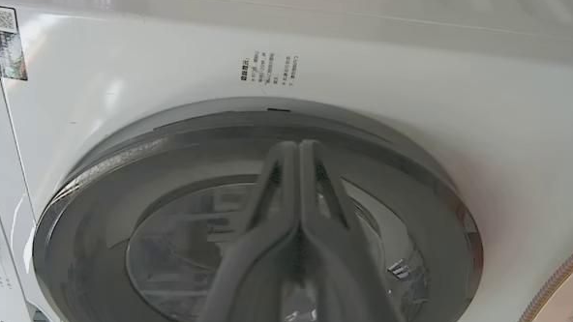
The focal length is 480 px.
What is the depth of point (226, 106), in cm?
41.7
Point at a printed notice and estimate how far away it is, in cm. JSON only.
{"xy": [269, 69], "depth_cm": 39.9}
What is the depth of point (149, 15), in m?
0.38
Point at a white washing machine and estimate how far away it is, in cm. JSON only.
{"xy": [118, 35], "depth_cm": 38.6}
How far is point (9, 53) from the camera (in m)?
0.40
